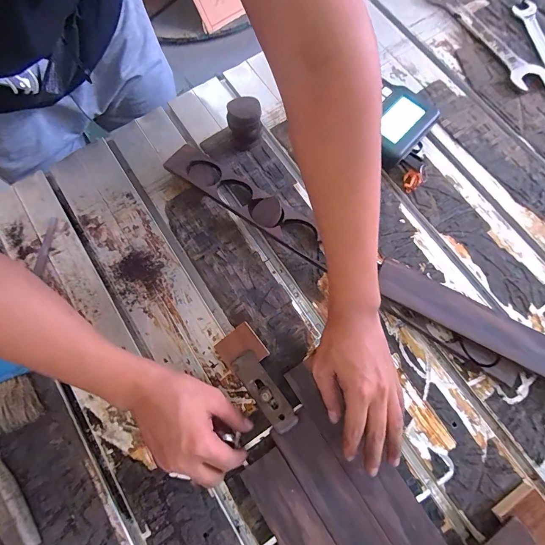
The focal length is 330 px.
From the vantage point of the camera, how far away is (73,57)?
0.462 meters

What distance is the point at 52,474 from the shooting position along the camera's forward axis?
0.371 m

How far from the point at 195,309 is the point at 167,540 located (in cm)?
25.1

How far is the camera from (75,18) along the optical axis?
44.1cm

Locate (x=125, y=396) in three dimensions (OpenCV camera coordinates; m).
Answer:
(-0.144, 0.121, 0.320)

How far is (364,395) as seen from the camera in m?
0.312

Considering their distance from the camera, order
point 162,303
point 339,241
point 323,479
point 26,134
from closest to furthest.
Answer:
point 339,241 < point 323,479 < point 162,303 < point 26,134

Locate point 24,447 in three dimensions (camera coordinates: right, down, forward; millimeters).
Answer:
(-290, 204, 383)

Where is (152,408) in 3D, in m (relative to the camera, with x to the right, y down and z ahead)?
(-0.116, 0.133, 0.318)

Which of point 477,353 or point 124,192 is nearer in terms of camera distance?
point 477,353

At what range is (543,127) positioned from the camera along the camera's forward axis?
488 mm

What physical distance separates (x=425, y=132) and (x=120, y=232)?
1.497ft

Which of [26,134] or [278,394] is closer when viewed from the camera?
[278,394]

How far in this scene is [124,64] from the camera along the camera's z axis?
0.530 metres

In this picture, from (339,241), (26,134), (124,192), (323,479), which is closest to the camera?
(339,241)

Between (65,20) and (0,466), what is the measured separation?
1.823 ft

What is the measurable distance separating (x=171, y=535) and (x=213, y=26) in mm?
1761

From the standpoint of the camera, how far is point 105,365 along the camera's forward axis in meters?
0.318

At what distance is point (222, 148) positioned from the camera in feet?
1.588

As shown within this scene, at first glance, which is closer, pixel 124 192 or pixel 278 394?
pixel 278 394

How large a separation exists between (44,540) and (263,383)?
0.929 ft

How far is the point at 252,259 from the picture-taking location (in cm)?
43.7

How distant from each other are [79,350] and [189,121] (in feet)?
1.200
